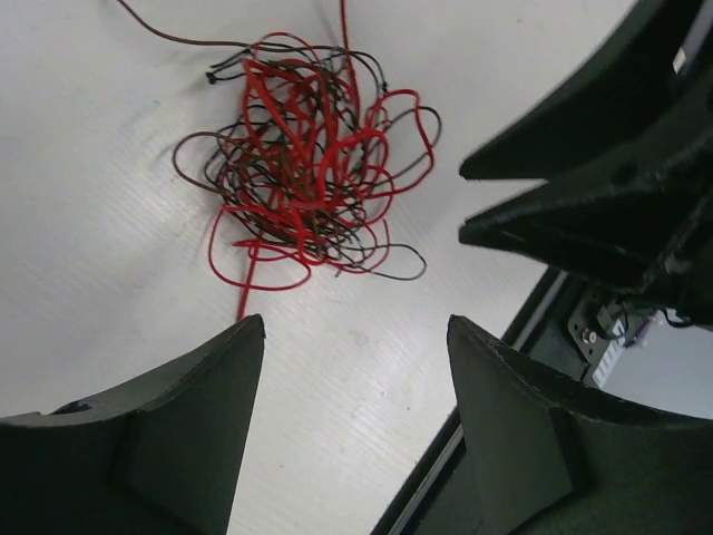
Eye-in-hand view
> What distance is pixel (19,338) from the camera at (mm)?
197
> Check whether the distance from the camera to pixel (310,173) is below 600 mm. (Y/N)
Y
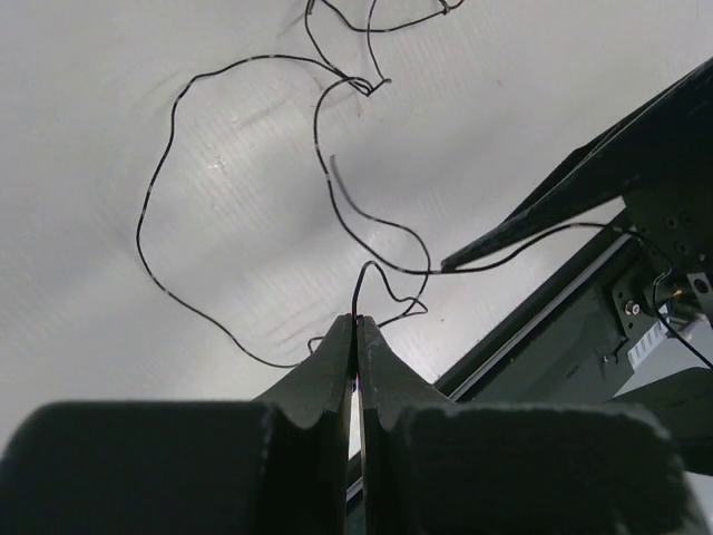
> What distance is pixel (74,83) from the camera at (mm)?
210
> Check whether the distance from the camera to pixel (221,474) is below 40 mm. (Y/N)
Y
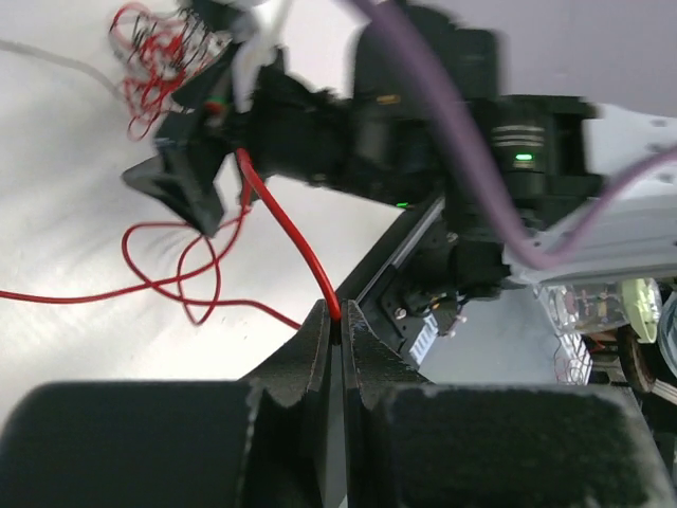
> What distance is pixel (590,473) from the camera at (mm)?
29
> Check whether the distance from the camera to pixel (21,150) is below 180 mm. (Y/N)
N
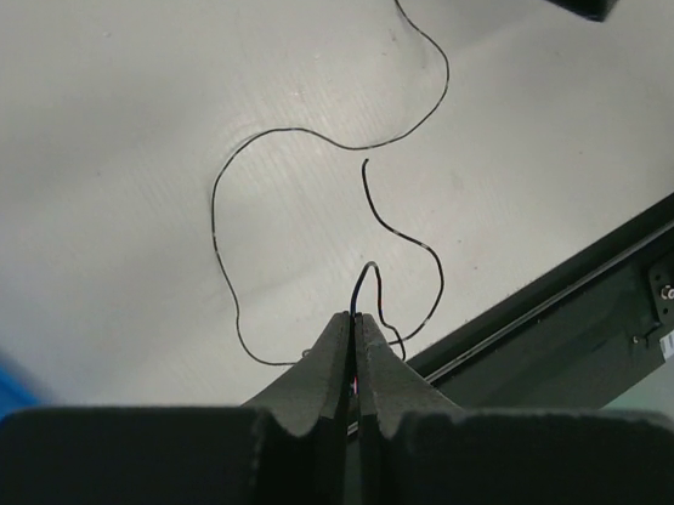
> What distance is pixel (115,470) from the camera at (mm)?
30
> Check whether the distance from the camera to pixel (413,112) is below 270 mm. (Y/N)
N
